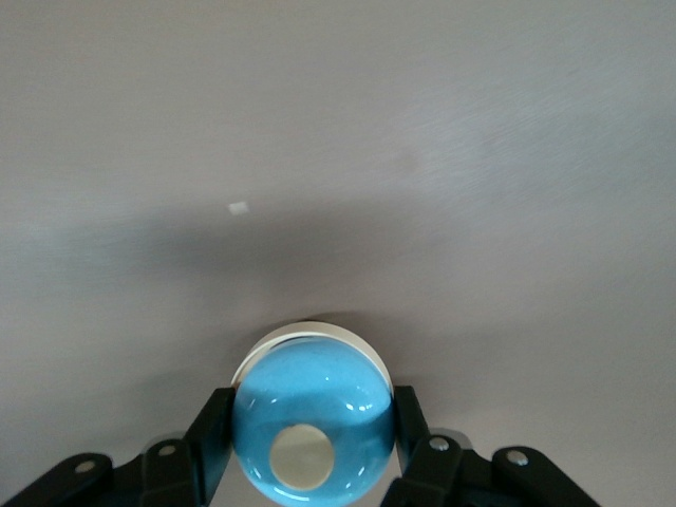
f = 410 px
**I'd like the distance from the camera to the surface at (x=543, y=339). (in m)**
approximately 0.17 metres

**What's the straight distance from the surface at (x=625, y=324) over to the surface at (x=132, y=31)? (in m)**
approximately 0.23 metres

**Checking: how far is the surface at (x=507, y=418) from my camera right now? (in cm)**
approximately 17 centimetres

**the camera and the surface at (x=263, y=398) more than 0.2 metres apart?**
no

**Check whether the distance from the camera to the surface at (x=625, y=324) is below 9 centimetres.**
no

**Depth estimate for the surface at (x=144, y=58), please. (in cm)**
approximately 16 centimetres

